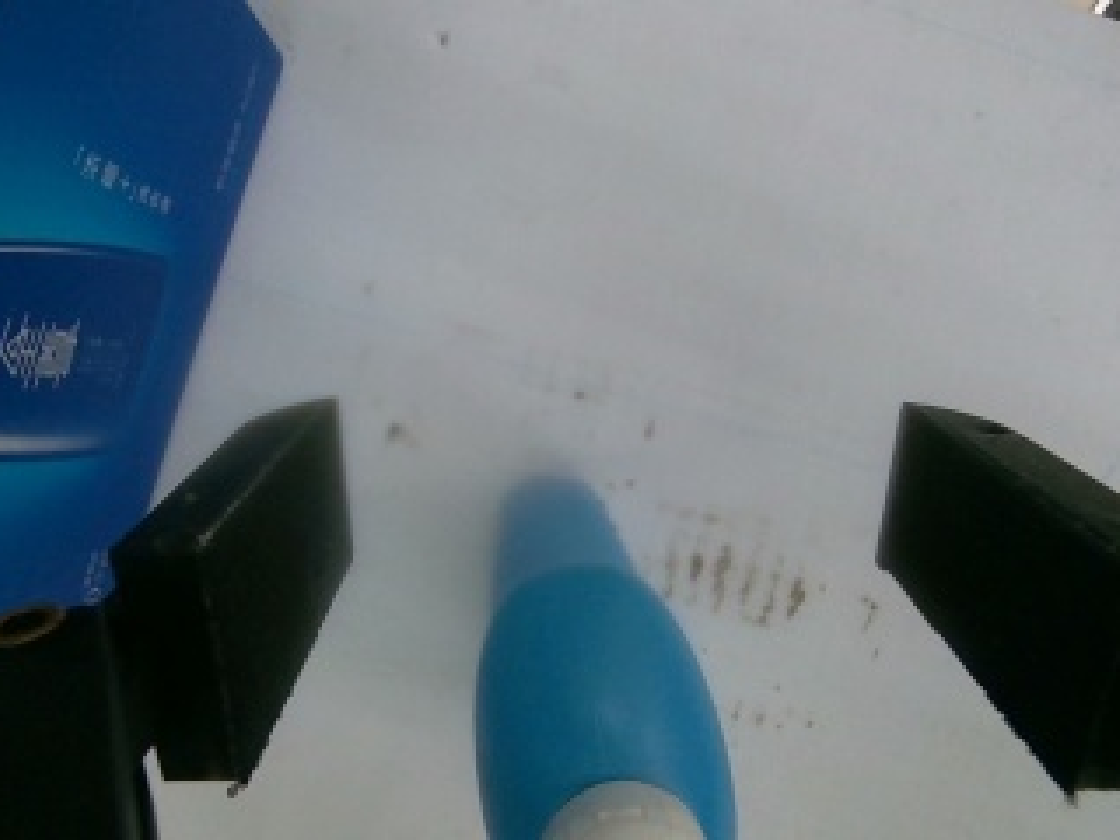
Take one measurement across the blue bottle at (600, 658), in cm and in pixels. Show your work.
Physical size: about 4.6 cm
Endpoints: (481, 658), (694, 658)
Size in the image = 694 - 481 = 213 px
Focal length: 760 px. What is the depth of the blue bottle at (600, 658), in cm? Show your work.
Distance = focal length * physical size / size in the image = 760 * 4.6 / 213 = 16.4 cm
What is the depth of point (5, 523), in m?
0.208
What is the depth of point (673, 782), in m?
0.142
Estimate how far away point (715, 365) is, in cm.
31.1
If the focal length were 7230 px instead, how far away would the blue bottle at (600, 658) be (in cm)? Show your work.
Distance = focal length * physical size / size in the image = 7230 * 4.6 / 213 = 156.1 cm
